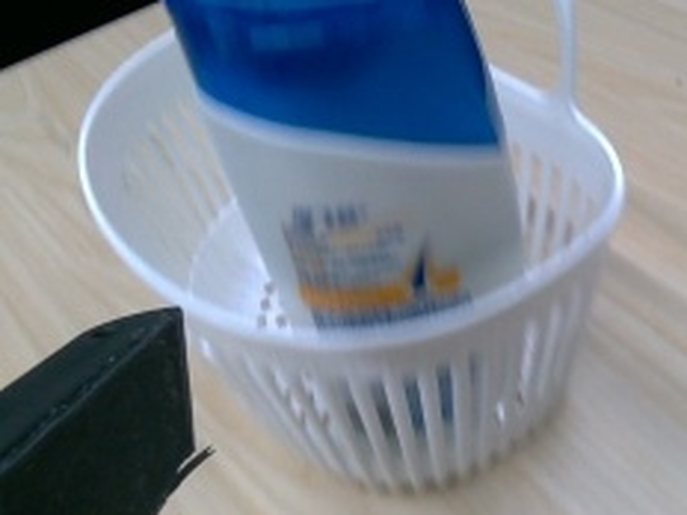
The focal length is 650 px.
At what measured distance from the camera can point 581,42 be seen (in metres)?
0.364

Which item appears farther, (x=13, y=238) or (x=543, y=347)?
(x=13, y=238)

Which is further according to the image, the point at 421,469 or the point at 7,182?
the point at 7,182

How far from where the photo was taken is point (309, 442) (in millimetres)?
194

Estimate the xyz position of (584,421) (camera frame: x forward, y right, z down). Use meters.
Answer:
(0.216, 0.085, 0.058)

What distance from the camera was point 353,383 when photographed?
15.0 centimetres

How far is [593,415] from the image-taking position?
216mm

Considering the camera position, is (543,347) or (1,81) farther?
(1,81)

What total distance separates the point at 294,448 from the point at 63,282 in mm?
152

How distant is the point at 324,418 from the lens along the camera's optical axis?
0.178 metres

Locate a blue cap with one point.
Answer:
[350,54]

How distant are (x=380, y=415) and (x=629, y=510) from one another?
9.3cm

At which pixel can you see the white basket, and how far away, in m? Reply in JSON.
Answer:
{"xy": [404, 415], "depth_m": 0.166}

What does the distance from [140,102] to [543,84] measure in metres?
0.220

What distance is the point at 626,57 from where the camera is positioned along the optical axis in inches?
13.76

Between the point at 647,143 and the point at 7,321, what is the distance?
303 millimetres

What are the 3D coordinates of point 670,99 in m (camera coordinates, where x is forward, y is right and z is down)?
(0.320, 0.172, -0.084)

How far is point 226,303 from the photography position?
26.3cm

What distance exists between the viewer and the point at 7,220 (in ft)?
1.113
